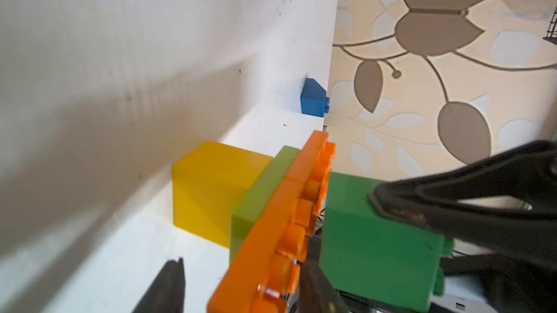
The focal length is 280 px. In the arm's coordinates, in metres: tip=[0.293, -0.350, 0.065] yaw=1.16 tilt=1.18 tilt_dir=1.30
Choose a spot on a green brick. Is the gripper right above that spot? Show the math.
Green brick: at (377, 248)
Spot straight below the gripper: (135, 236)
Offset right in the picture ≈ 0.025 m
Offset up in the picture ≈ 0.002 m
Picture right, in the arm's axes = (cos(yaw), sin(yaw)) = (cos(1.16), sin(1.16)) = (0.399, 0.917)
Picture up, in the arm's axes = (-sin(yaw), cos(yaw)) = (-0.917, 0.399)
Move = offset right × picture right + offset up × picture up = 0.025 × (0.399, 0.917) + 0.002 × (-0.917, 0.399) = (0.008, 0.024) m
Goal = tip + move = (0.293, -0.350) + (0.008, 0.024) = (0.301, -0.326) m
Distance to move = √(0.008² + 0.024²) = 0.025 m
Lined up (within 0.02 m)? 0.025 ≥ 0.02, so no
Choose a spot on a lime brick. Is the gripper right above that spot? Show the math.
Lime brick: at (255, 197)
Spot straight below the gripper: (135, 236)
Offset right in the picture ≈ 0.021 m
Offset up in the picture ≈ 0.015 m
Picture right, in the arm's axes = (cos(yaw), sin(yaw)) = (cos(1.16), sin(1.16)) = (0.399, 0.917)
Picture up, in the arm's axes = (-sin(yaw), cos(yaw)) = (-0.917, 0.399)
Move = offset right × picture right + offset up × picture up = 0.021 × (0.399, 0.917) + 0.015 × (-0.917, 0.399) = (-0.005, 0.025) m
Goal = tip + move = (0.293, -0.350) + (-0.005, 0.025) = (0.288, -0.325) m
Distance to move = √((-0.005)² + 0.025²) = 0.025 m
Lined up (within 0.02 m)? 0.025 ≥ 0.02, so no
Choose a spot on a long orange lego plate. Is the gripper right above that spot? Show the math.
Long orange lego plate: at (259, 258)
Spot straight below the gripper: (135, 236)
Offset right in the picture ≈ -0.009 m (measured parallel to the ground, though from here the point appears right of the landing spot)
Offset up in the picture ≈ 0.017 m (measured parallel to the ground, though from here the point appears below the landing spot)
Picture right, in the arm's axes = (cos(yaw), sin(yaw)) = (cos(1.16), sin(1.16)) = (0.399, 0.917)
Picture up, in the arm's axes = (-sin(yaw), cos(yaw)) = (-0.917, 0.399)
Move = offset right × picture right + offset up × picture up = -0.009 × (0.399, 0.917) + 0.017 × (-0.917, 0.399) = (-0.019, -0.001) m
Goal = tip + move = (0.293, -0.350) + (-0.019, -0.001) = (0.274, -0.351) m
Distance to move = √((-0.019)² + (-0.001)²) = 0.019 m
Lined up (within 0.02 m)? 0.019 < 0.02, so yes
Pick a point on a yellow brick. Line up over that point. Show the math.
Yellow brick: at (211, 191)
Spot straight below the gripper: (135, 236)
Offset right in the picture ≈ 0.024 m
Offset up in the picture ≈ 0.009 m
Picture right, in the arm's axes = (cos(yaw), sin(yaw)) = (cos(1.16), sin(1.16)) = (0.399, 0.917)
Picture up, in the arm's axes = (-sin(yaw), cos(yaw)) = (-0.917, 0.399)
Move = offset right × picture right + offset up × picture up = 0.024 × (0.399, 0.917) + 0.009 × (-0.917, 0.399) = (0.001, 0.026) m
Goal = tip + move = (0.293, -0.350) + (0.001, 0.026) = (0.294, -0.324) m
Distance to move = √(0.001² + 0.026²) = 0.026 m
Lined up already (within 0.02 m)? 0.026 ≥ 0.02, so no
